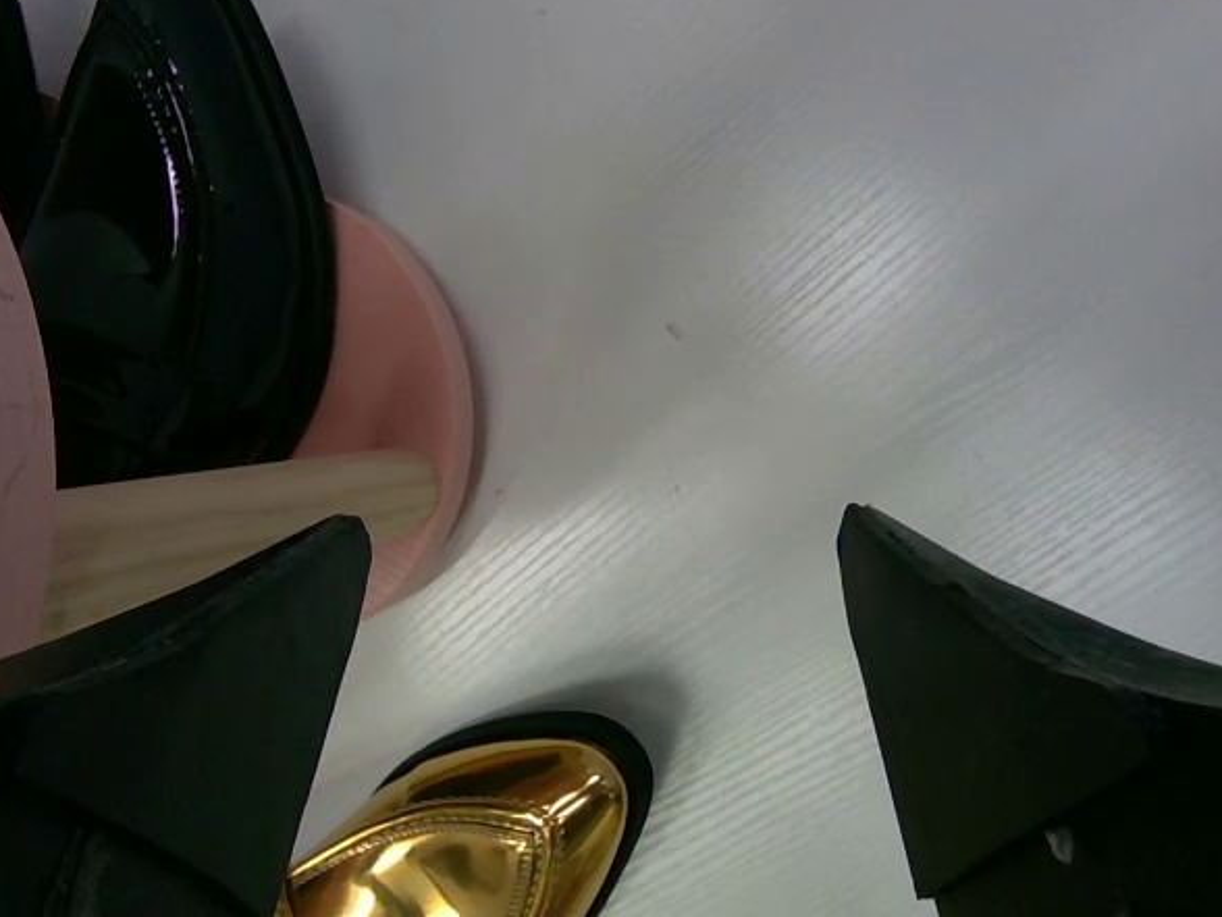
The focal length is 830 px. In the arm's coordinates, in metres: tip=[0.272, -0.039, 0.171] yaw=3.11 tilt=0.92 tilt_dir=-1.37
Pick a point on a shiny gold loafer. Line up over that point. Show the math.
Shiny gold loafer: pixel (512, 818)
Where the gripper would land: (735, 480)
Gap right in the image ~ -0.066 m
Gap up in the image ~ -0.107 m
Image right, in the arm's axes = (cos(yaw), sin(yaw)) = (cos(3.11), sin(3.11)) = (-1.000, 0.032)
Image up, in the arm's axes = (-sin(yaw), cos(yaw)) = (-0.032, -1.000)
Move = gap right * image right + gap up * image up = -0.066 * (-1.000, 0.032) + (-0.107) * (-0.032, -1.000) = (0.069, 0.105) m
Goal = tip + move = (0.272, -0.039) + (0.069, 0.105) = (0.341, 0.066) m
Length of the move = sqrt(0.069**2 + 0.105**2) = 0.126 m
Already lined up (within 0.02 m)? 0.126 >= 0.02, so no
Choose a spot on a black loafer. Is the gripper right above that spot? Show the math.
Black loafer: pixel (175, 252)
Where the gripper would land: (735, 480)
Gap right in the image ~ -0.157 m
Gap up in the image ~ 0.074 m
Image right, in the arm's axes = (cos(yaw), sin(yaw)) = (cos(3.11), sin(3.11)) = (-1.000, 0.032)
Image up, in the arm's axes = (-sin(yaw), cos(yaw)) = (-0.032, -1.000)
Move = gap right * image right + gap up * image up = -0.157 * (-1.000, 0.032) + 0.074 * (-0.032, -1.000) = (0.155, -0.079) m
Goal = tip + move = (0.272, -0.039) + (0.155, -0.079) = (0.427, -0.118) m
Length of the move = sqrt(0.155**2 + (-0.079)**2) = 0.174 m
Lined up (within 0.02 m)? 0.174 >= 0.02, so no
